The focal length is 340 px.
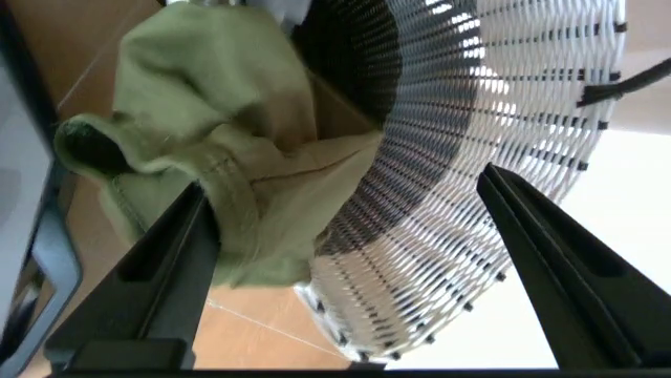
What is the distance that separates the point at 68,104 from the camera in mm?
493

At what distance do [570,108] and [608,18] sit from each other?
0.077 metres

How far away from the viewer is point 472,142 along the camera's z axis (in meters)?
0.395

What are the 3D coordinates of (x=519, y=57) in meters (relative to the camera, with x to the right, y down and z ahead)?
(0.193, -0.139, 0.350)

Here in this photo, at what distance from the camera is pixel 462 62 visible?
0.402 meters

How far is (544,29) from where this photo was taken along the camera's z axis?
32.5 cm

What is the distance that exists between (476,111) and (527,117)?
0.058 m

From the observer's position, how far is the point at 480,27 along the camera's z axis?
1.230 feet

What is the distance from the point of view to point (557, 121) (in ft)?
1.079

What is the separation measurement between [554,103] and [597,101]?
3.8 centimetres

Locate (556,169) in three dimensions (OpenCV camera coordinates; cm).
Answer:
(21.3, -2.0, 32.2)

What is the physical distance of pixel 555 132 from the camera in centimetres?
33.0

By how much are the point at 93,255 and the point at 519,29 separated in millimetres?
688

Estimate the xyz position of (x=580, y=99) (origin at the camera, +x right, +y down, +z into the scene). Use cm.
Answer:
(22.8, -8.4, 30.9)

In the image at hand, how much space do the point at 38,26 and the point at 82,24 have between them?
0.051 m

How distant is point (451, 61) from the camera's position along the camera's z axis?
0.414 m

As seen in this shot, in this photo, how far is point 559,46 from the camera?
31.6 centimetres
